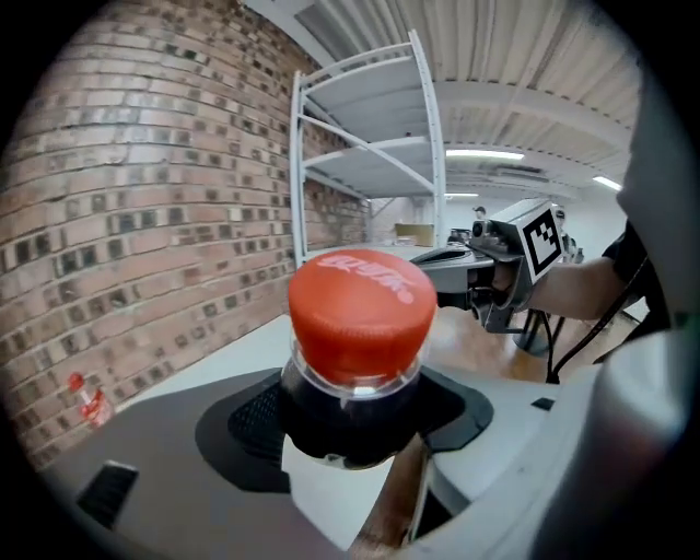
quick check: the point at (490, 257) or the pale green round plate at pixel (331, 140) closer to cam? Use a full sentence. I don't see a pale green round plate.
Less than 30 millimeters from the camera: is that where the bottle at pixel (362, 317) is? Nope.
